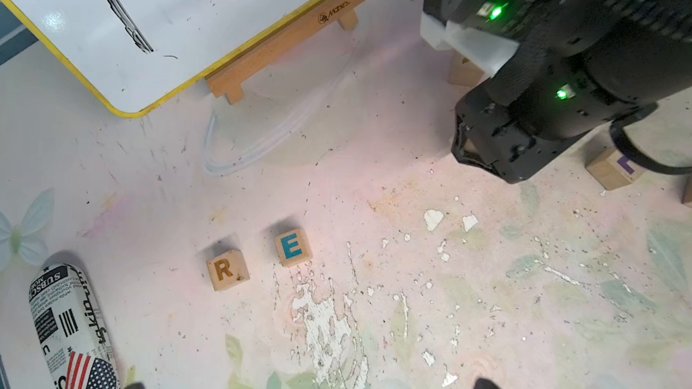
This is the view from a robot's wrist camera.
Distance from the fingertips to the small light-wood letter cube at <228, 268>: twenty-six centimetres.
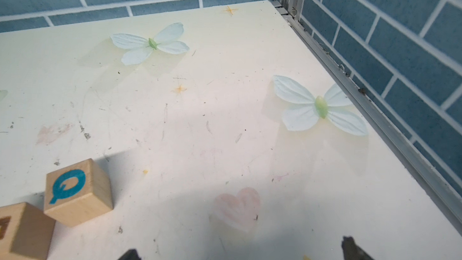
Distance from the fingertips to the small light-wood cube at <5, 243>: fourteen centimetres.
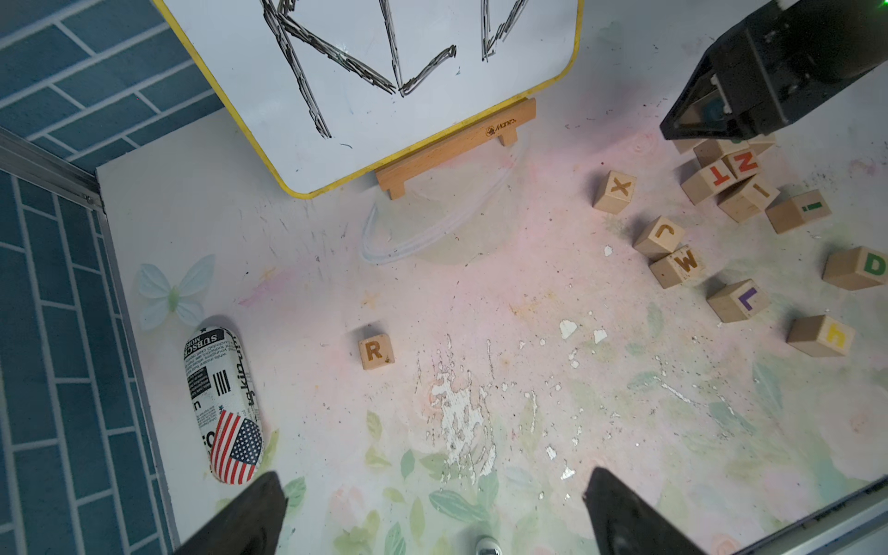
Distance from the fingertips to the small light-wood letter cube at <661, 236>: thirty-six centimetres.
